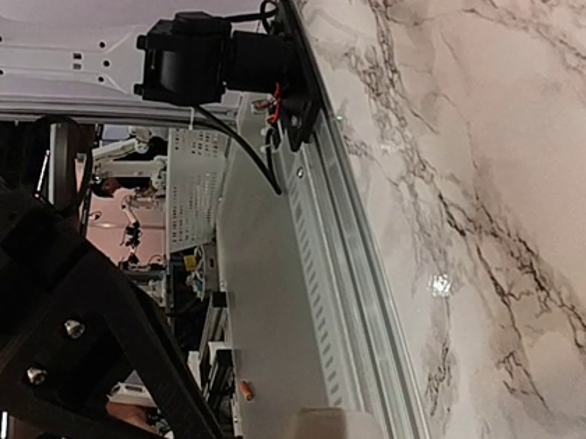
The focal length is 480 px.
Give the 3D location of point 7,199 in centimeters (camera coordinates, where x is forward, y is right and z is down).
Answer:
(14.3, -9.7, -0.6)

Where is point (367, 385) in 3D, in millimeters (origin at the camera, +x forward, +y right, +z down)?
(299, 49, 108)

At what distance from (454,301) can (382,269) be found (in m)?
0.075

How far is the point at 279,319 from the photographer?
499mm

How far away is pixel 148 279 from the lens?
3089 millimetres

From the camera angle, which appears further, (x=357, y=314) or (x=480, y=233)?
(x=357, y=314)

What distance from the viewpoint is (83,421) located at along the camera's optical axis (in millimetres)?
133

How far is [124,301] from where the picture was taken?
0.480ft

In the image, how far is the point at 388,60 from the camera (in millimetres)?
287

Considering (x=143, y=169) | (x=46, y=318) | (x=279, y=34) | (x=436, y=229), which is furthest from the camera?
(x=143, y=169)

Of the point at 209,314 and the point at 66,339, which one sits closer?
the point at 66,339

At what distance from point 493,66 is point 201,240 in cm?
88.6

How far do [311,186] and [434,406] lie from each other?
23.3cm

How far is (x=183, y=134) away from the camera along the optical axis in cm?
80.0

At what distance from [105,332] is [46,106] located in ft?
2.207

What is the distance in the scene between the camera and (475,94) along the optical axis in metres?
0.205

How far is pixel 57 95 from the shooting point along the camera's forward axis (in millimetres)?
688

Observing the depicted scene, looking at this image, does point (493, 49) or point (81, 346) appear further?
point (493, 49)

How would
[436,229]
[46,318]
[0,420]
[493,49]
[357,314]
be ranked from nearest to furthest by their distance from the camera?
[46,318]
[0,420]
[493,49]
[436,229]
[357,314]

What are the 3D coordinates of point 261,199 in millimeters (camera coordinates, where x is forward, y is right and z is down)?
(598, -39, -24)

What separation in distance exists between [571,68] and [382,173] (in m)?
0.154

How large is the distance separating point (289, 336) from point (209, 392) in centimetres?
44.7

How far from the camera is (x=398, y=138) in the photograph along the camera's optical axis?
0.907ft
